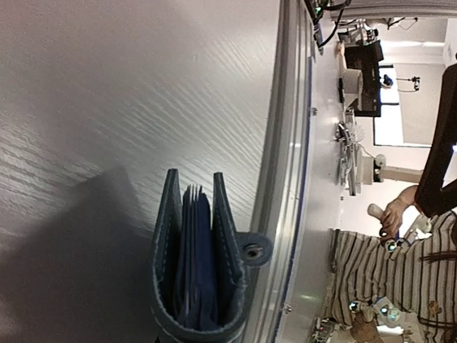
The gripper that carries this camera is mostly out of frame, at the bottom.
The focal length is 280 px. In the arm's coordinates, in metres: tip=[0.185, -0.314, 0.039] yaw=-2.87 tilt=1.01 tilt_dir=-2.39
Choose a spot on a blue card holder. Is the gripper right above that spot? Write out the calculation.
Blue card holder: pixel (203, 260)
Spot straight below the gripper: (124, 306)
Error right in the picture ≈ -0.016 m (measured parallel to the ground, though from here the point appears right of the landing spot)
Error up in the picture ≈ 0.036 m
Picture right, in the arm's axes = (cos(yaw), sin(yaw)) = (cos(-2.87), sin(-2.87)) = (-0.963, -0.268)
Picture up, in the arm's axes = (-sin(yaw), cos(yaw)) = (0.268, -0.963)
Move = error right × picture right + error up × picture up = -0.016 × (-0.963, -0.268) + 0.036 × (0.268, -0.963) = (0.025, -0.030) m
Goal = tip + move = (0.185, -0.314) + (0.025, -0.030) = (0.210, -0.344) m
Distance to move = √(0.025² + (-0.030)²) = 0.039 m
Lined up (within 0.02 m)? 0.039 ≥ 0.02, so no
